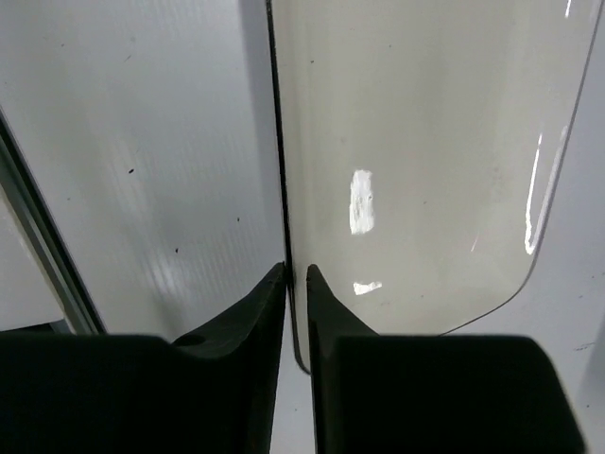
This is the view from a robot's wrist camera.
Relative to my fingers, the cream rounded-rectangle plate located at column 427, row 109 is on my right.
